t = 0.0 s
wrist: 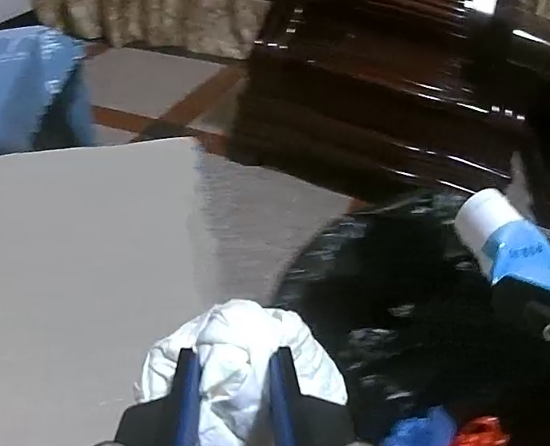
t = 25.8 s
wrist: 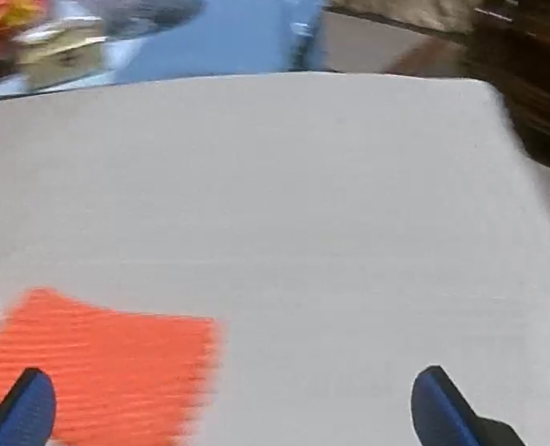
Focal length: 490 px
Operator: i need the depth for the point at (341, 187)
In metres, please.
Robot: 0.408 meters
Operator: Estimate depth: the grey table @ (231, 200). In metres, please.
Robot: 0.400 meters
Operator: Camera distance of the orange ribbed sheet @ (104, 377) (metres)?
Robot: 0.266 meters
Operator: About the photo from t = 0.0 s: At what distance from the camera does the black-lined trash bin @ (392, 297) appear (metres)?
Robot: 0.483 meters
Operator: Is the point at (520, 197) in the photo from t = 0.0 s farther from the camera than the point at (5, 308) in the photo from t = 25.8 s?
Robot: Yes
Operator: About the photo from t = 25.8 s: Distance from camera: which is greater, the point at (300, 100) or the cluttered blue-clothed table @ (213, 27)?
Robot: The cluttered blue-clothed table @ (213, 27)
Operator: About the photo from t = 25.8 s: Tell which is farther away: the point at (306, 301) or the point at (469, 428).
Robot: The point at (306, 301)
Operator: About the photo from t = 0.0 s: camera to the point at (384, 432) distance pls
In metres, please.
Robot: 0.445 meters
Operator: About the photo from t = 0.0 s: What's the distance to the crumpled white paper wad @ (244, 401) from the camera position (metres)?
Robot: 0.115 meters
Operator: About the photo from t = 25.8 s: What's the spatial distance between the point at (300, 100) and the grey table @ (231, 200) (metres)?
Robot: 0.178 meters
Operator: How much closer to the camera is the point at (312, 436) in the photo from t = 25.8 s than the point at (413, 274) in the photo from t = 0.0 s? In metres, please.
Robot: 0.222 meters
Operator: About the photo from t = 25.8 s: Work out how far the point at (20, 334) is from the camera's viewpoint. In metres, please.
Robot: 0.278 meters
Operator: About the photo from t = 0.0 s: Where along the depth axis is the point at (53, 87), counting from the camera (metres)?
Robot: 0.902 meters
